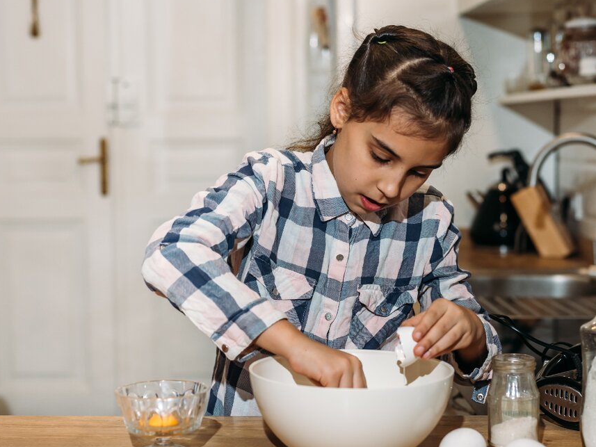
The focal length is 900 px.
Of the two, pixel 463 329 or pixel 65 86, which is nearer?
pixel 463 329

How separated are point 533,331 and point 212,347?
1.77 metres

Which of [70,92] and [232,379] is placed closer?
[232,379]

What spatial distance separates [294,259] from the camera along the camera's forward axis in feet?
4.24

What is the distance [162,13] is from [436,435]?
2.54 meters

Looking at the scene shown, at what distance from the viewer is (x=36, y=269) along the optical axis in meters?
3.34

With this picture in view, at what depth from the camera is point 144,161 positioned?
130 inches

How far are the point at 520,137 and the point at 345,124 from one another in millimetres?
1680

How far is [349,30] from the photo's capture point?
2449 mm

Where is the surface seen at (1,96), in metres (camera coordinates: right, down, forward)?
(-1.10, -0.47, 3.29)

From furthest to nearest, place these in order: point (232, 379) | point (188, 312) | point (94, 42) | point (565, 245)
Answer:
point (94, 42)
point (565, 245)
point (232, 379)
point (188, 312)

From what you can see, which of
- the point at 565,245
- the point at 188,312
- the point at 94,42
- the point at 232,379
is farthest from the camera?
the point at 94,42

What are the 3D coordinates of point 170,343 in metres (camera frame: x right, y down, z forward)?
(-0.48, 0.45, 3.36)

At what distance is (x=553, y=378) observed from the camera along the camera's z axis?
1.11 meters

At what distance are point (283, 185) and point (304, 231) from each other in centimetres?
7

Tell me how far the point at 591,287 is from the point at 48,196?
200 centimetres

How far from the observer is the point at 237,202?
117 centimetres

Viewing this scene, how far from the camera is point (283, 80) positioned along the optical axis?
320 centimetres

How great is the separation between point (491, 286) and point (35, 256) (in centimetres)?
184

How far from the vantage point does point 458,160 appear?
2.75 metres

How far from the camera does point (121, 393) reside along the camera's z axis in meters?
0.95

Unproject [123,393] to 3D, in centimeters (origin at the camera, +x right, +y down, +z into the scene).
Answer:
(-19, 18, 95)
